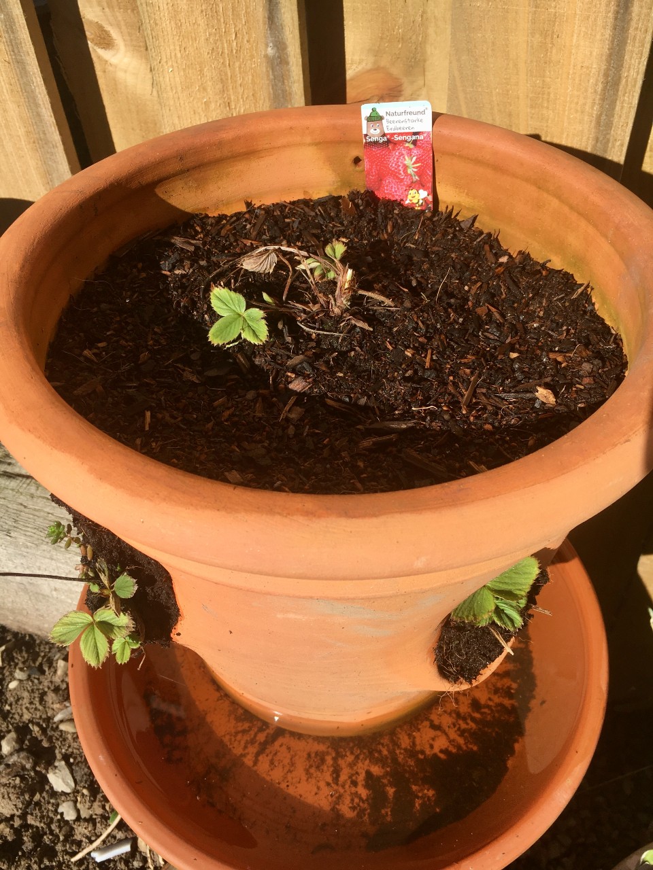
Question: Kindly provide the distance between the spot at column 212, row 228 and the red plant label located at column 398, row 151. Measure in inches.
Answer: Around 5.7 in, point to point.

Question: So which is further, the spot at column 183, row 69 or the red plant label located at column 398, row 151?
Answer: Looks like the spot at column 183, row 69.

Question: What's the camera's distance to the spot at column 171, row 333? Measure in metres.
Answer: Looks like 0.637 m.

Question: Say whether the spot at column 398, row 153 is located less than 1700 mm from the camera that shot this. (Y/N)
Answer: Y

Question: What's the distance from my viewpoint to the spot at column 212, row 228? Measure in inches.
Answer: The camera is 27.2 in from the spot at column 212, row 228.

